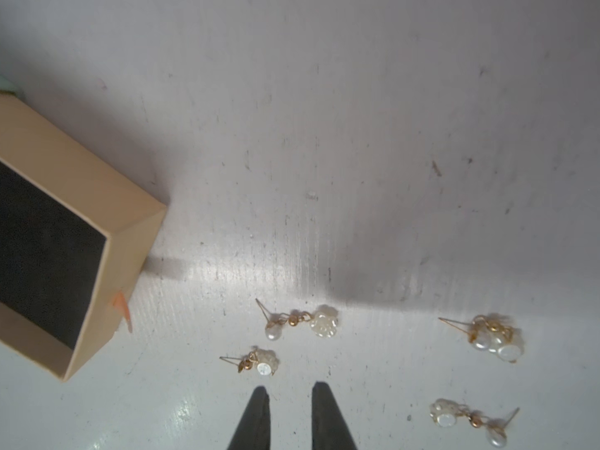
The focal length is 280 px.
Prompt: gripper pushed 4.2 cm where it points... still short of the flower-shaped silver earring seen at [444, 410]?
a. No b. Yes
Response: a

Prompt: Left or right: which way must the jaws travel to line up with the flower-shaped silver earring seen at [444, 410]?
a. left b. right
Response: b

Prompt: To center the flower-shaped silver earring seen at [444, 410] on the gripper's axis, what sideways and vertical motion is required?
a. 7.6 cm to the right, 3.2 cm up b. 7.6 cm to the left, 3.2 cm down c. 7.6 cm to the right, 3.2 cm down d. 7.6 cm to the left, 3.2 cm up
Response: c

